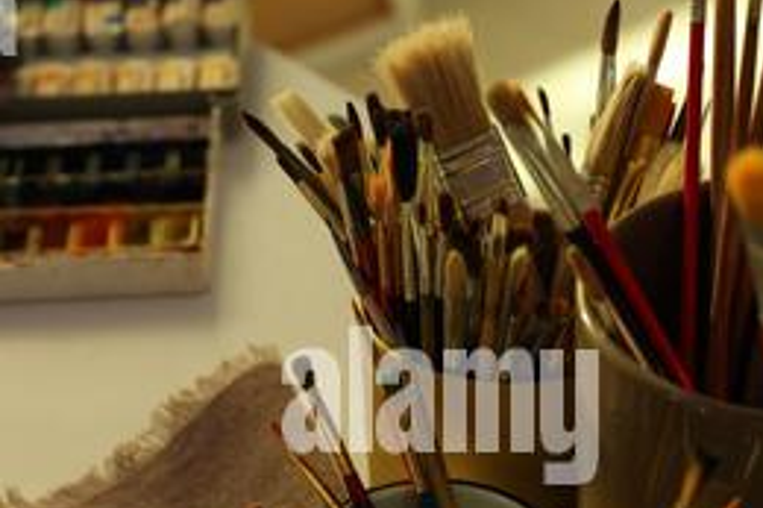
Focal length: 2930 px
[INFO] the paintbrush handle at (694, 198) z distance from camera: 79.0 cm
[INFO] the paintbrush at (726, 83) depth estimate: 78.5 cm
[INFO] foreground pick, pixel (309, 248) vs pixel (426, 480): pixel (426, 480)
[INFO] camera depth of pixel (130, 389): 101.5 cm
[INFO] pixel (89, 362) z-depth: 103.5 cm
